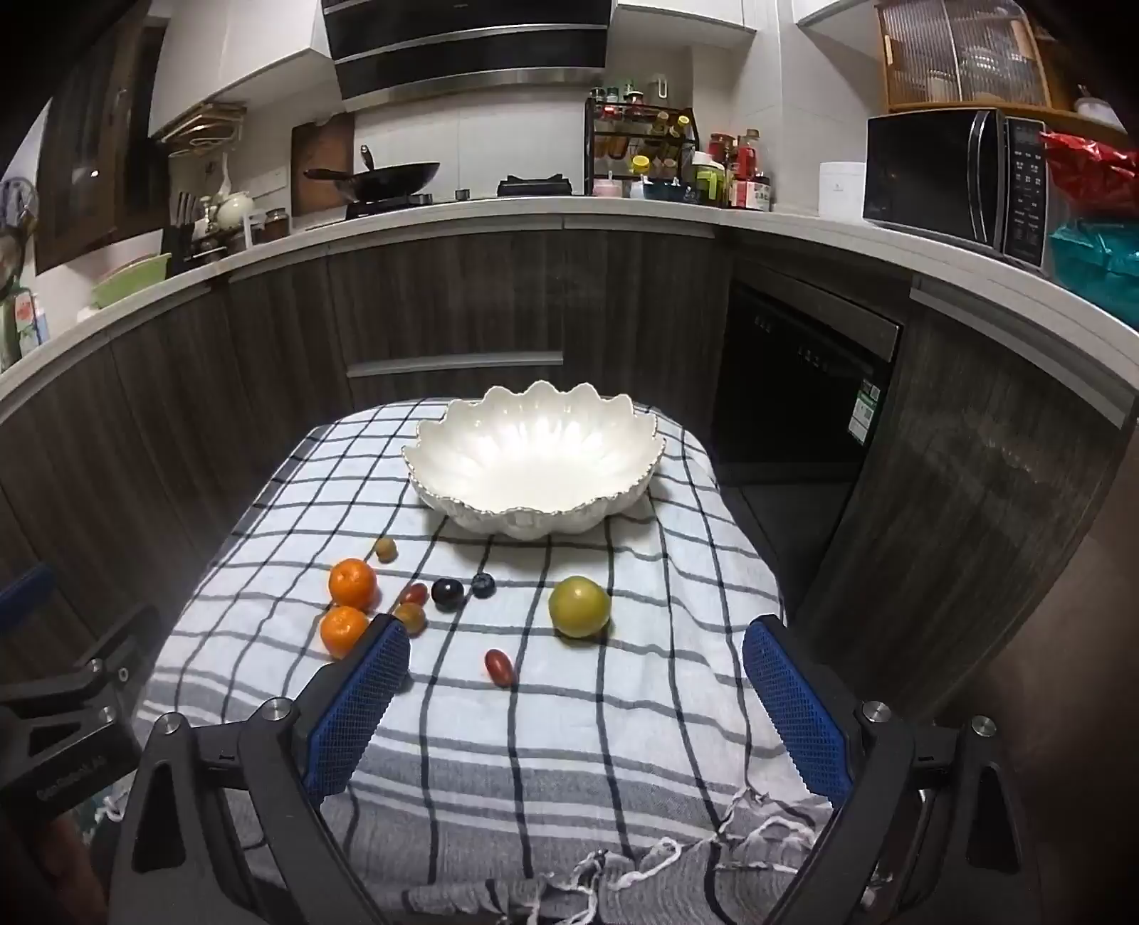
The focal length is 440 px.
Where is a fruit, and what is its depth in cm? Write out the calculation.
Pixel: (579, 605)
Edges: (556, 586), (600, 630)
Apparent size = √((600 - 556)² + (630 - 586)²) = 62 px
Actual size ≈ 4.7 cm
Distance from the camera = focal length × actual size / apparent size = 440 × 4.7 / 62 = 33.4 cm
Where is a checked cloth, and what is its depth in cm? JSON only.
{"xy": [631, 785], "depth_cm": 22.7}
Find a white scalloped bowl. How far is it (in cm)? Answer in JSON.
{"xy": [543, 460], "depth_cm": 54.5}
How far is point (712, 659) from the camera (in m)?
0.300
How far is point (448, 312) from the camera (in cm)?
98.4
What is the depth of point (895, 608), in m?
0.438
